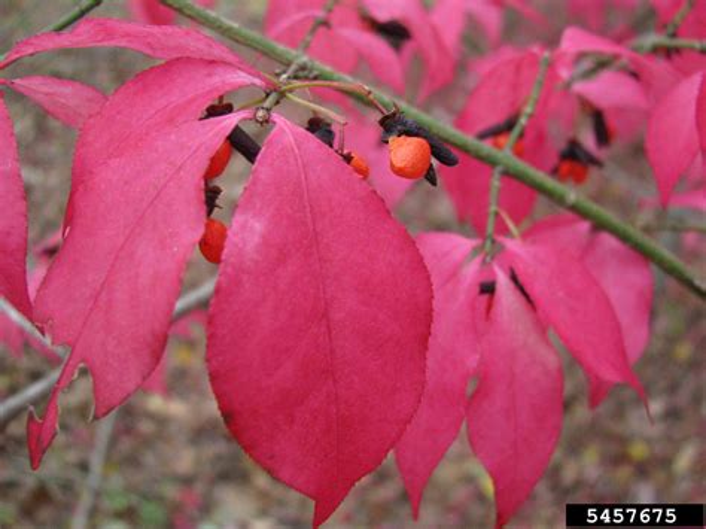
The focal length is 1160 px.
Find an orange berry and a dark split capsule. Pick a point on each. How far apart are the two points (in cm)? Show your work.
Orange berry: at (213, 240), depth ≈ 17.3 cm
Dark split capsule: at (416, 130), depth ≈ 18.2 cm
Difference in the image plane ≈ 3.5 cm
Depth difference = 18.2 - 17.3 = 0.9 cm
Total distance = sqrt(difference in the image plane^2 + depth difference^2) = sqrt(3.5^2 + 0.9^2) = 3.6 cm
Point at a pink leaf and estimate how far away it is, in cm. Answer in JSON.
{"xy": [125, 264], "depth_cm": 15.6}
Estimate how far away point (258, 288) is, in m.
0.154
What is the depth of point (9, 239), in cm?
16.4
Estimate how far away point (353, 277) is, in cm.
16.1
